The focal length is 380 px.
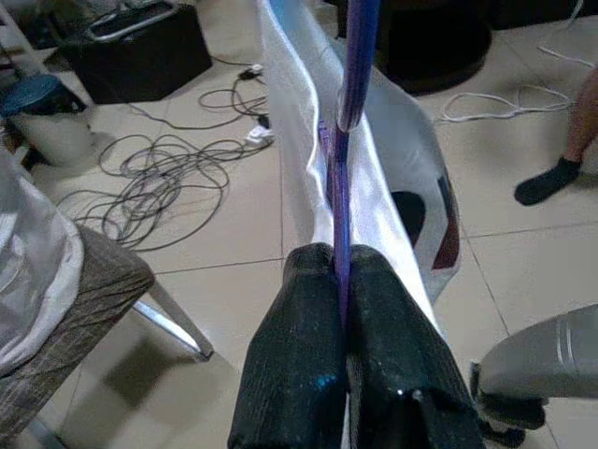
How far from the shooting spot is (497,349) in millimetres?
549

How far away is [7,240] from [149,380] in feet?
1.877

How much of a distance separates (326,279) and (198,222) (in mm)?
1260

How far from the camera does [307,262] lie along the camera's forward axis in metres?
0.081

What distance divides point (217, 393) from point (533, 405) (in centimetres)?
67.2

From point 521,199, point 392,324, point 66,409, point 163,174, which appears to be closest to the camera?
point 392,324

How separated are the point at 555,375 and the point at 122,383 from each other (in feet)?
3.084

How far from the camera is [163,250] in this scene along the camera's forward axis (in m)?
1.231

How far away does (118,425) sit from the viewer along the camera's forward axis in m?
0.889

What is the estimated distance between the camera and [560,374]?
0.424 metres

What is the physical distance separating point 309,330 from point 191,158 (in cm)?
153.2

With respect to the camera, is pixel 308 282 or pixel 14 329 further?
pixel 14 329

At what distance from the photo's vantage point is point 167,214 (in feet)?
4.350

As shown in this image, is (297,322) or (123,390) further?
(123,390)

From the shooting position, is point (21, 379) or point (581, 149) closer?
point (21, 379)

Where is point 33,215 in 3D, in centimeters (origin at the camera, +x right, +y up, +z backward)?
(-42.0, 1.4, -58.4)

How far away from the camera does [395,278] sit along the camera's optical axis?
2.99 inches

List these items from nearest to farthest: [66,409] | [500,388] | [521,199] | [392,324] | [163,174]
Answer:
[392,324]
[500,388]
[66,409]
[521,199]
[163,174]

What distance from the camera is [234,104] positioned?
5.607 ft

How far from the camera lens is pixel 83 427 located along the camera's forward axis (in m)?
0.898

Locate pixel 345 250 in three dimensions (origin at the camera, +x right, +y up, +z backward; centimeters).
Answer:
(1.0, -0.6, -8.4)

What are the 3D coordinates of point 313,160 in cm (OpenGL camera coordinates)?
(0.4, 2.2, -13.1)

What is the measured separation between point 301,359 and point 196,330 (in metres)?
0.877
